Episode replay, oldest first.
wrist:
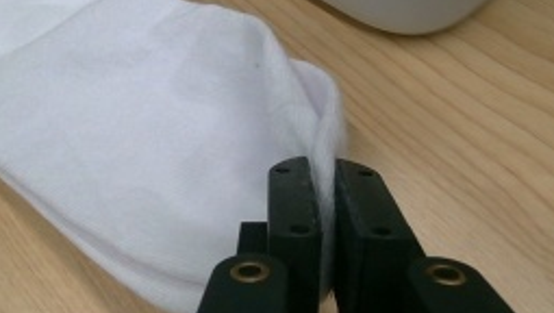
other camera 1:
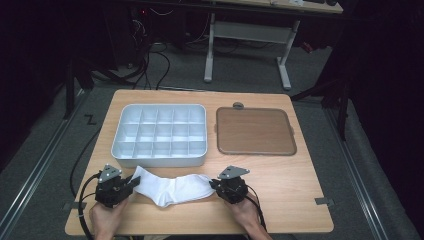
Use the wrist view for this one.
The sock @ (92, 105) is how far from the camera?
15.1 cm
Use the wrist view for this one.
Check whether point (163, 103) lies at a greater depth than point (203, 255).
yes
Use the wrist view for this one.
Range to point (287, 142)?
11.8 cm
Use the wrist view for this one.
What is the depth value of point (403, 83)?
16.3 cm
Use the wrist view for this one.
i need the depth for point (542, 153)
14.6 cm
